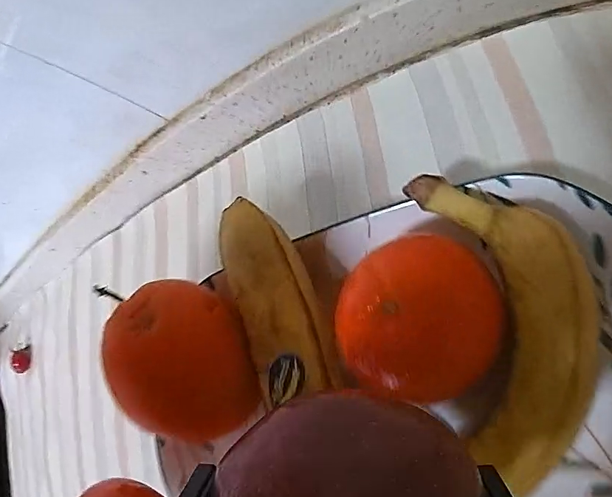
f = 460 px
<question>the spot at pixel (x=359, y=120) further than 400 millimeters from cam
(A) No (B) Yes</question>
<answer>(A) No</answer>
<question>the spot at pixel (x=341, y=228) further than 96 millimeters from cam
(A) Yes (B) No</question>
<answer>(A) Yes</answer>
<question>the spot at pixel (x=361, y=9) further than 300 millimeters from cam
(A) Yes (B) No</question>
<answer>(B) No</answer>
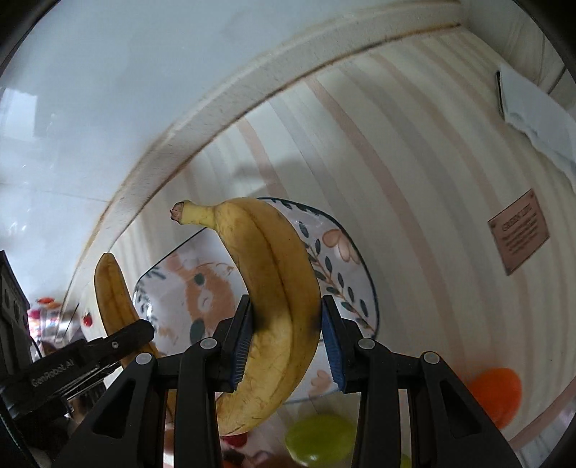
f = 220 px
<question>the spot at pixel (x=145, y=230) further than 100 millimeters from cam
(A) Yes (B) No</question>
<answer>(A) Yes</answer>
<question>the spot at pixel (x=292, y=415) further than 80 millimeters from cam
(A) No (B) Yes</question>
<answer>(B) Yes</answer>
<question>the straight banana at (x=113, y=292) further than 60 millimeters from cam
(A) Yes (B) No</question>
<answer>(A) Yes</answer>
